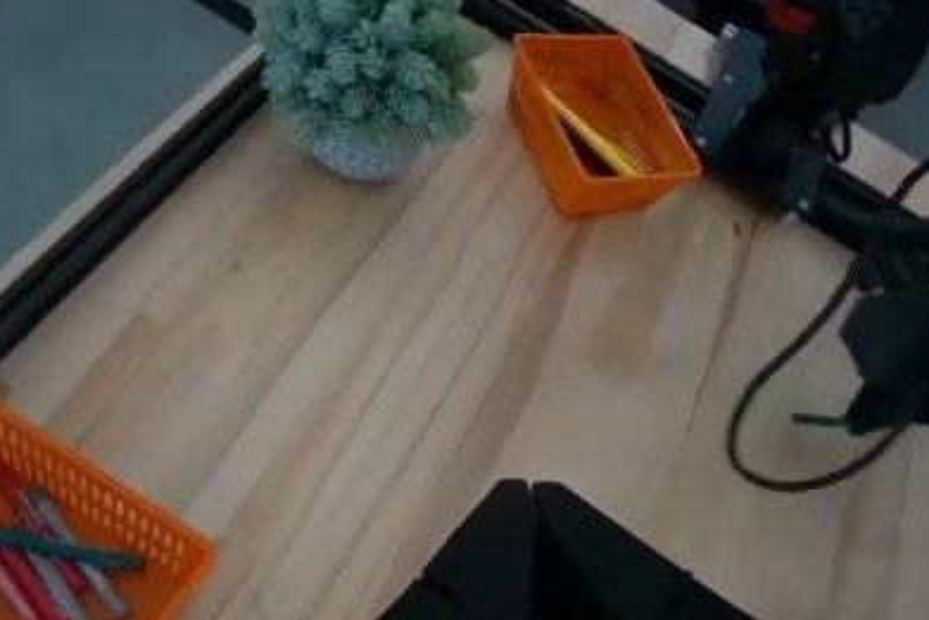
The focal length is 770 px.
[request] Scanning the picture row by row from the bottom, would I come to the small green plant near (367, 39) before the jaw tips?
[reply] no
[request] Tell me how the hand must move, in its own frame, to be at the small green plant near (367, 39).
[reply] left by 7.4 cm, up by 9.8 cm, forward by 40.8 cm
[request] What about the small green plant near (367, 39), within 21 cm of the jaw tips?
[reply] no
